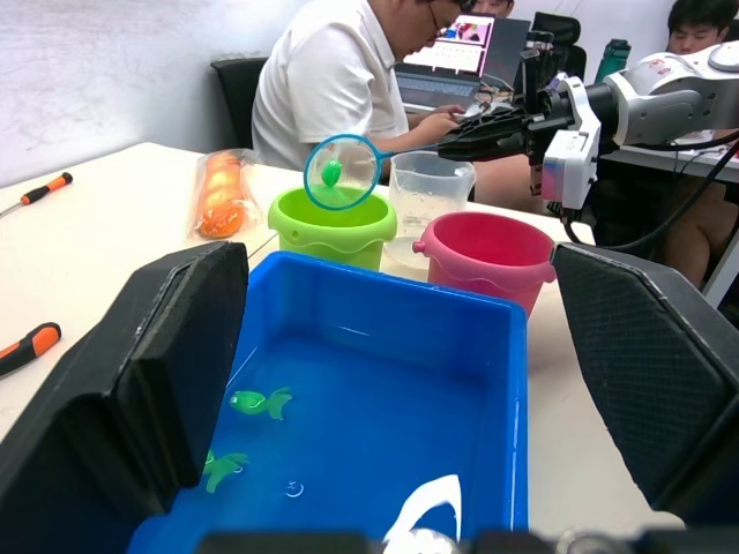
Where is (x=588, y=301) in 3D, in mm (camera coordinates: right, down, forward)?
(41, 5, 83)

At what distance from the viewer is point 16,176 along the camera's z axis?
24.75 inches

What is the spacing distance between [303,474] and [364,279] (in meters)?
0.134

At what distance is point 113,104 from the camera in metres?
0.743

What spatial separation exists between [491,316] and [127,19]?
2.598ft

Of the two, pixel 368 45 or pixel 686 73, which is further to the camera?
pixel 368 45

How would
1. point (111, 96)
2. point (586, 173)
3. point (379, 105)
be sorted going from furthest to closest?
point (379, 105) → point (111, 96) → point (586, 173)

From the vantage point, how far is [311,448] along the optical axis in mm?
263

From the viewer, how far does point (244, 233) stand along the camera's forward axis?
0.527m

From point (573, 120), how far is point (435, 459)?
0.257 m

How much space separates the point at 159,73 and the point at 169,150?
0.493 ft

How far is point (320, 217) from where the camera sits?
41.9 centimetres

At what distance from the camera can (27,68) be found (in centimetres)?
61.1

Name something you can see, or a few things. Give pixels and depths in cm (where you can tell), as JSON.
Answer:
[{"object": "person", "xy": [336, 81], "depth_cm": 88.7}, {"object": "clear cup", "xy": [431, 201]}]

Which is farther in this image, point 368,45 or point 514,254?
point 368,45

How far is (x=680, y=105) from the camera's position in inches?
12.76

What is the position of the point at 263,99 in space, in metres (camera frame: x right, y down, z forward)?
(-0.217, -0.362, 0.936)

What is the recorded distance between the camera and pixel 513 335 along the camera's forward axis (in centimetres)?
27.8
